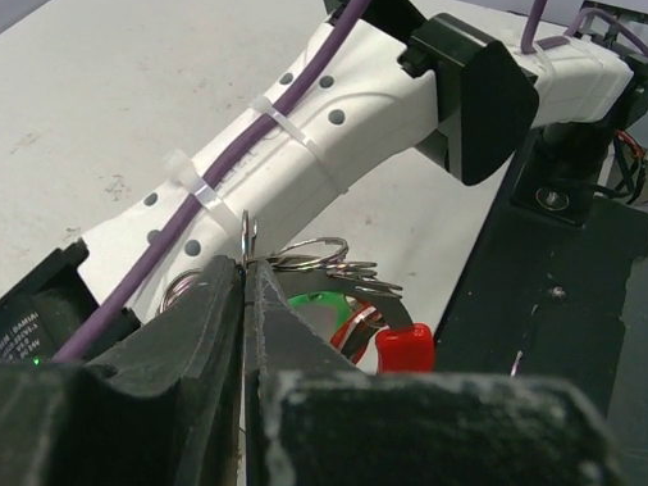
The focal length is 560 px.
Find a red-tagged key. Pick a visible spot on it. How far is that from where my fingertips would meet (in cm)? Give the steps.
Where the fingertips would meet: at (243, 268), depth ≈ 14.9 cm
Red-tagged key: at (406, 346), depth ≈ 16.6 cm
Forward = object depth - fingertip depth = 16.6 - 14.9 = 1.7 cm
Right of the fingertips ≈ 4.9 cm
Down from the fingertips ≈ 2.5 cm
Straight-line distance = sqrt(forward^2 + right^2 + down^2) = sqrt(1.7^2 + 4.9^2 + 2.5^2) = 5.8 cm
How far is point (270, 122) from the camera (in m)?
0.257
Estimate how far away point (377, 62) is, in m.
0.257
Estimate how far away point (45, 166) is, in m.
0.616
